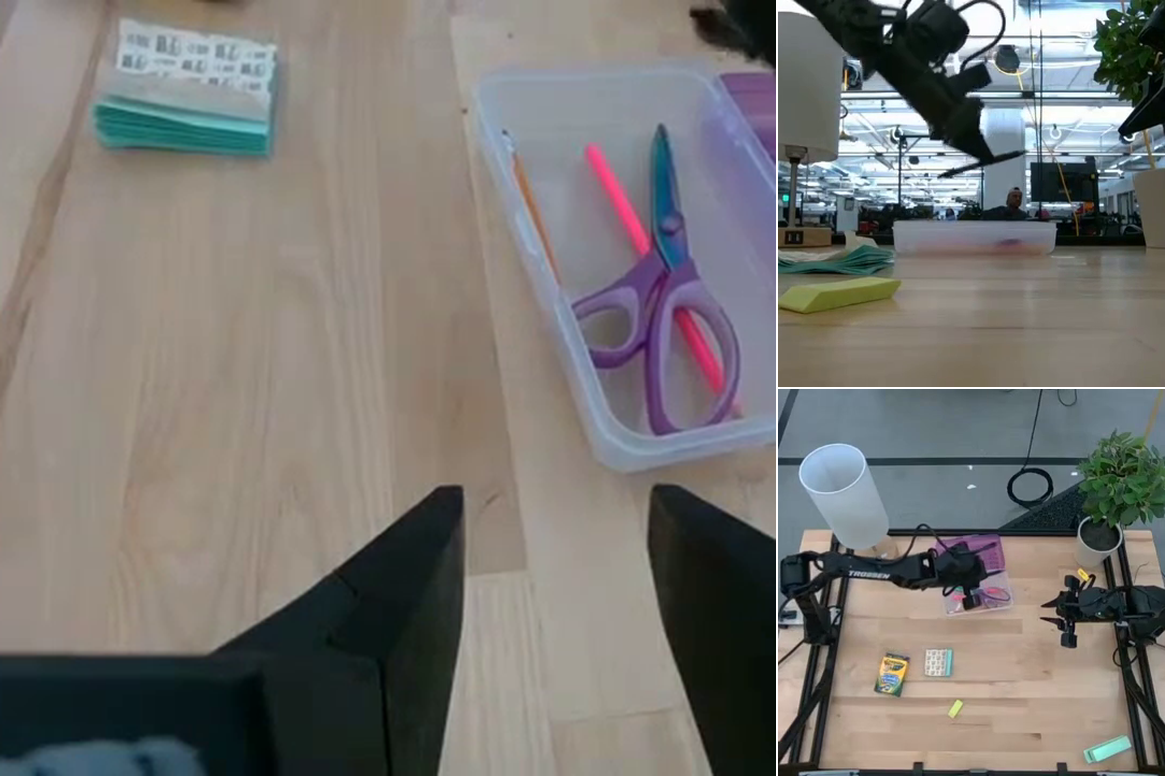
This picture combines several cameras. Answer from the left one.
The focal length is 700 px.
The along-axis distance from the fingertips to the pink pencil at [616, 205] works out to 26.3 centimeters.
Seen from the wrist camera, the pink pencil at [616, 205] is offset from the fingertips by 5.3 centimeters right.
